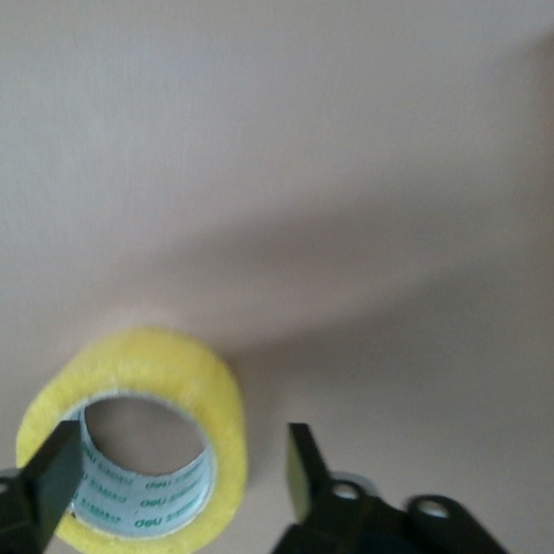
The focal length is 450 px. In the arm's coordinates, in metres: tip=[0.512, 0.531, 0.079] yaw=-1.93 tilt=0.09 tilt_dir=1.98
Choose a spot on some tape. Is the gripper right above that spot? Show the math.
Tape: at (179, 369)
Going straight down, the gripper lands at: (193, 417)
Offset right in the picture: about -0.007 m
Offset up in the picture: about 0.018 m
Picture right, in the arm's axes = (cos(yaw), sin(yaw)) = (cos(-1.93), sin(-1.93)) = (-0.352, -0.936)
Picture up, in the arm's axes = (-sin(yaw), cos(yaw)) = (0.936, -0.352)
Move = offset right * picture right + offset up * picture up = -0.007 * (-0.352, -0.936) + 0.018 * (0.936, -0.352) = (0.019, 0.000) m
Target = tip + move = (0.512, 0.531) + (0.019, 0.000) = (0.531, 0.531) m
Length of the move = sqrt(0.019^2 + 0.000^2) = 0.019 m
Lined up (within 0.02 m)? 0.019 < 0.02, so yes
